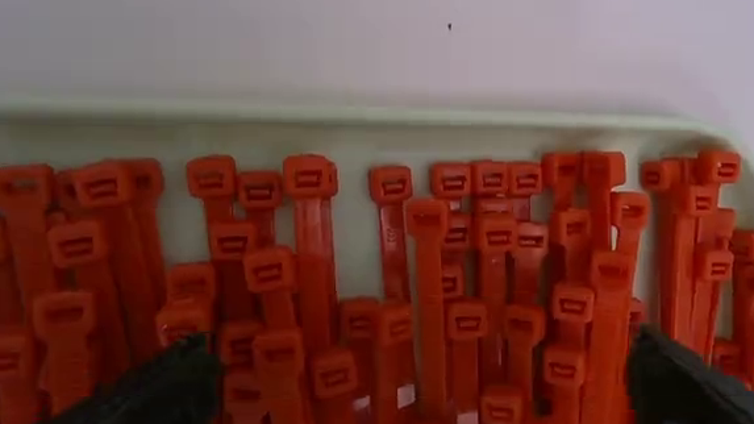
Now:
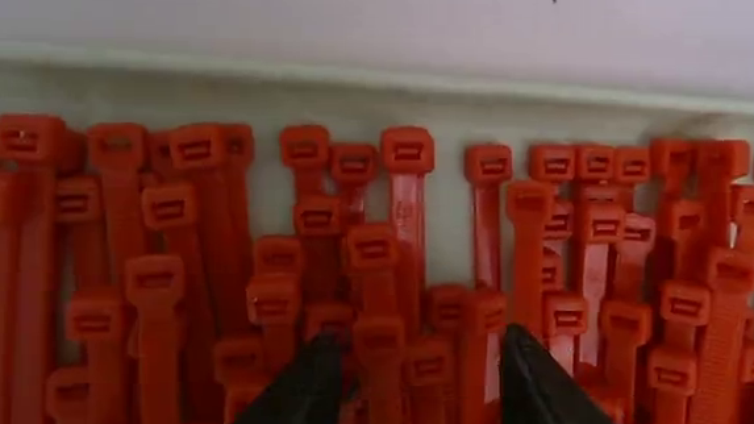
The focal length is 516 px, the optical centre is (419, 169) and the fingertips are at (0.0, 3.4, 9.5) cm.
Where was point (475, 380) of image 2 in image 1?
[387, 386]
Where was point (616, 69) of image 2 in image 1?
[511, 89]
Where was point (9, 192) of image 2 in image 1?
out of view
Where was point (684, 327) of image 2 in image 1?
[575, 324]
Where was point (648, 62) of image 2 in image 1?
[540, 82]
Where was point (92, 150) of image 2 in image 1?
out of view
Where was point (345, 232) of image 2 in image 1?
[243, 258]
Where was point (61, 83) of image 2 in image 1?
out of view
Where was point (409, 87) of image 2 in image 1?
[306, 118]
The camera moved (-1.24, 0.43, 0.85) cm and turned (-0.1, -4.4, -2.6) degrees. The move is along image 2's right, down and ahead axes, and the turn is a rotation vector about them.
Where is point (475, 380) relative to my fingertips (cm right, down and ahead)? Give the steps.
Same point in image 1: (387, 386)
Lens distortion: small
With the camera's turn undone = (387, 386) rotated by (0.1, 4.4, 2.6) degrees = (417, 384)
Disparity in x = 417 - 475 = -58 px
Pixels from centre = 417 - 419 = -2 px
Depth = (focal length * move right - pixels from centre * move ahead) / disparity = (516 * (-1.24) - (-2) * 0.85) / (-58) = (-639.84 - (-1.7)) / (-58) = -638.14 / (-58) = 11.0 cm
Right of the camera = (x - centre x) * depth / focal length = (475 - 419) * 11.0 / 516 = 1.2 cm
Down from the camera = (y - centre y) * depth / focal length = (380 - 169) * 11.0 / 516 = 4.5 cm
Offset = (right, down, depth) - fingertips = (1.2, 4.5, 11.0) - (0.0, 3.4, 9.5) = (1.2, 1.1, 1.5) cm
Is that point where the fingertips would close? maybe
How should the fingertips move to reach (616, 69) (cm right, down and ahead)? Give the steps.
Same point in image 1: (511, 89)
Lens distortion: small
With the camera's turn undone = (511, 89) rotated by (0.1, 4.4, 2.6) degrees = (556, 92)
Disparity in x = 556 - 616 = -60 px
Pixels from centre = 556 - 419 = 137 px
Depth = (focal length * move right - pixels from centre * move ahead) / disparity = (516 * (-1.24) - 137 * 0.85) / (-60) = (-639.84 - 116.45) / (-60) = -756.29 / (-60) = 12.6 cm
Right of the camera = (x - centre x) * depth / focal length = (616 - 419) * 12.6 / 516 = 4.8 cm
Down from the camera = (y - centre y) * depth / focal length = (69 - 169) * 12.6 / 516 = -2.4 cm
Offset = (right, down, depth) - fingertips = (4.8, -2.4, 12.6) - (0.0, 3.4, 9.5) = (4.8, -5.8, 3.1) cm
Is that point where the fingertips would close? no
